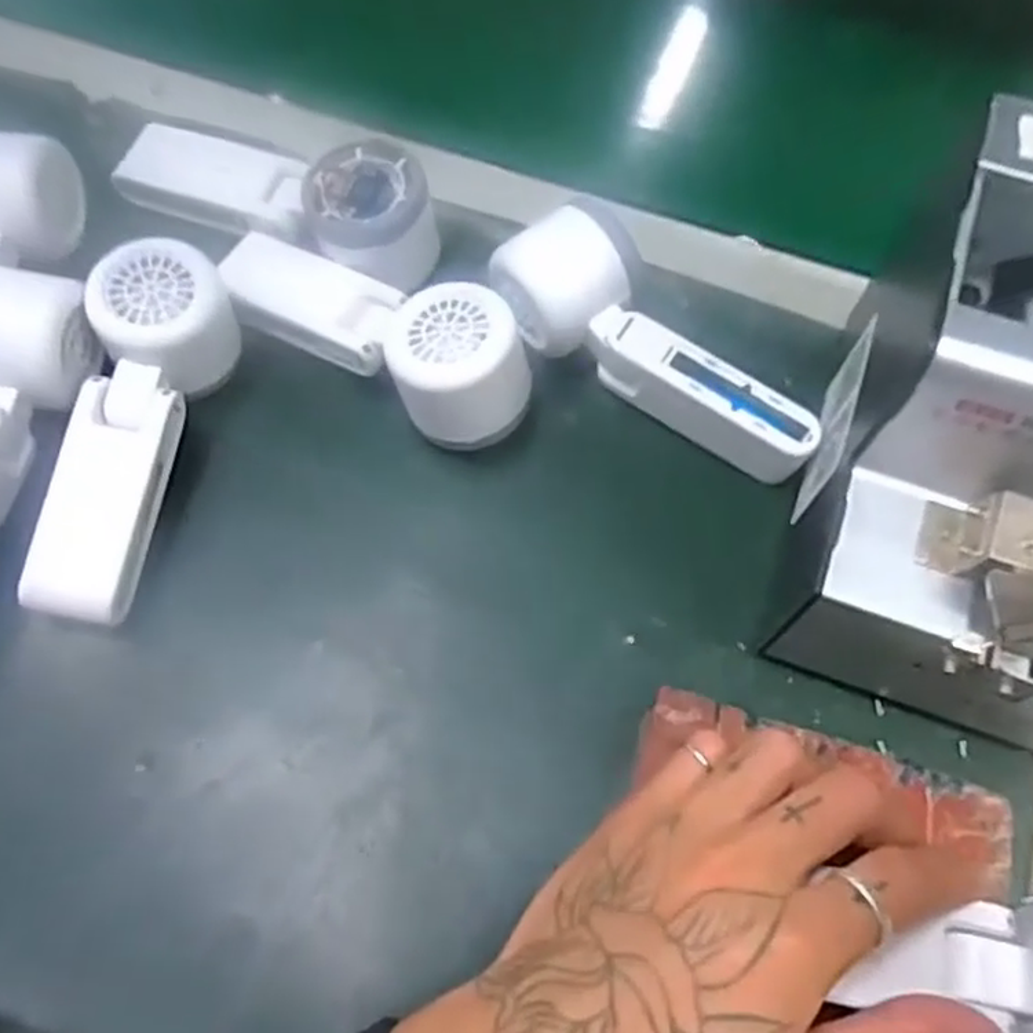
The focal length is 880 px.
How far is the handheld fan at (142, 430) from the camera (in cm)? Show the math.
Opposite edges: (176, 239), (93, 623)
Actual size ≈ 17.2 cm
Apparent size = √((176 - 93)² + (623 - 239)²) = 393 px
Depth = focal length × actual size / apparent size = 880 × 17.2 / 393 = 38.5 cm
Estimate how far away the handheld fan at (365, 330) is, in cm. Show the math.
Opposite edges: (246, 235), (526, 408)
Actual size ≈ 15.4 cm
Apparent size = √((526 - 246)² + (408 - 235)²) = 329 px
Depth = focal length × actual size / apparent size = 880 × 15.4 / 329 = 41.2 cm
